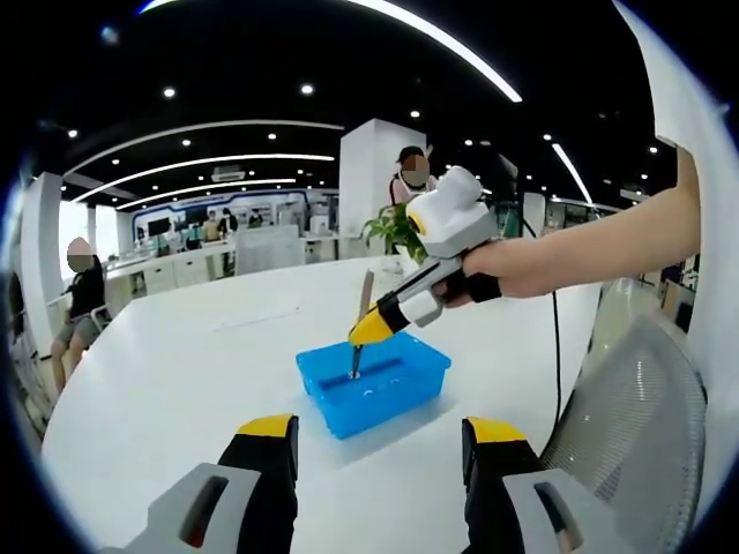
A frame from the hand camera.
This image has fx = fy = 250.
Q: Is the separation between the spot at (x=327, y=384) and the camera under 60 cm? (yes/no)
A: yes
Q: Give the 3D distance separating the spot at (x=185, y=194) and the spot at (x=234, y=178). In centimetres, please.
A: I get 121.3 cm.
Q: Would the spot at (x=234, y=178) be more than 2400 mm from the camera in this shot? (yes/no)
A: yes
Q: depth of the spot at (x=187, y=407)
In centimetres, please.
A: It's 23.2 cm away.
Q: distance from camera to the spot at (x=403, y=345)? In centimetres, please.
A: The camera is 37.2 cm from the spot at (x=403, y=345).
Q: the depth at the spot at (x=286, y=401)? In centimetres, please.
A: About 28.5 cm from the camera.
